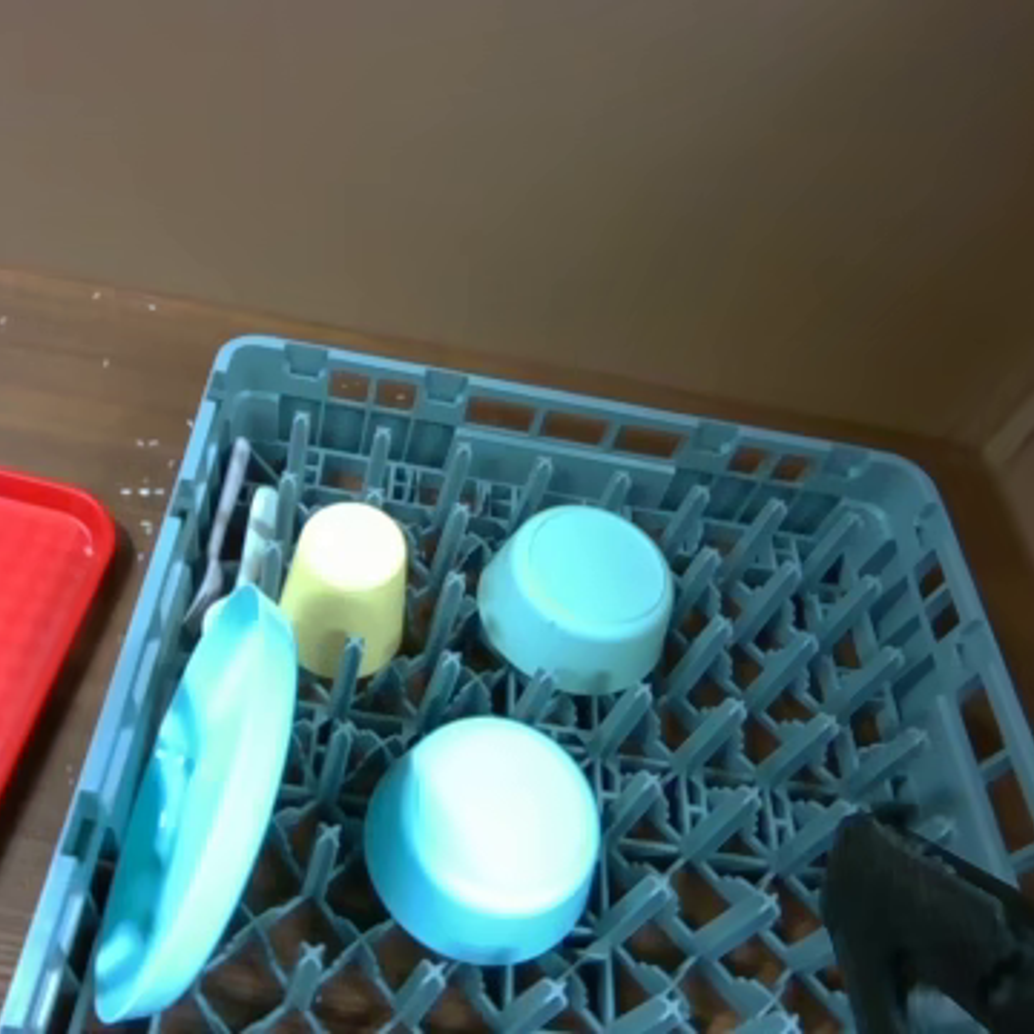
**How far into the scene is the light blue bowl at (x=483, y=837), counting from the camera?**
~424 millimeters

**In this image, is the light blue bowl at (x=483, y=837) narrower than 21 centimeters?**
yep

